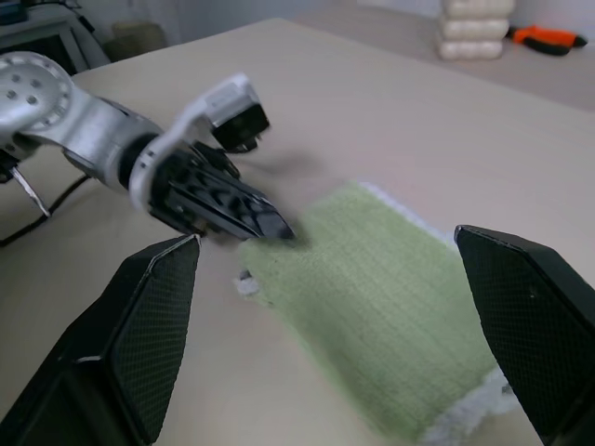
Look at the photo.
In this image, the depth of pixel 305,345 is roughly 21.3 centimeters.
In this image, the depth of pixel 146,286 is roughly 6.8 centimeters.
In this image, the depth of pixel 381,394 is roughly 18.7 centimeters.
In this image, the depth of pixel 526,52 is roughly 52.8 centimeters.
